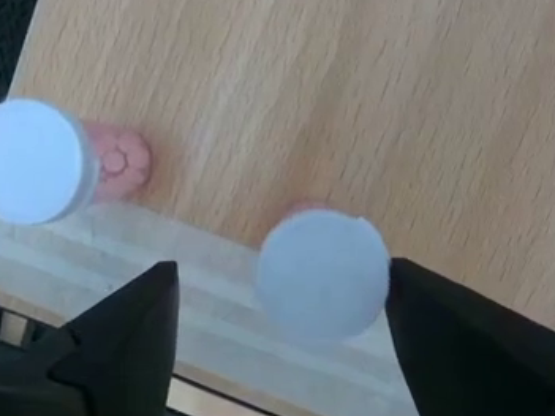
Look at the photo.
L/R offset from the fingertips to the white-capped pink bottle (inches; positive means right) = 0.3
fingers-to-white-capped pink bottle vertical offset, gripper frame (inches; positive means up) = 0.3
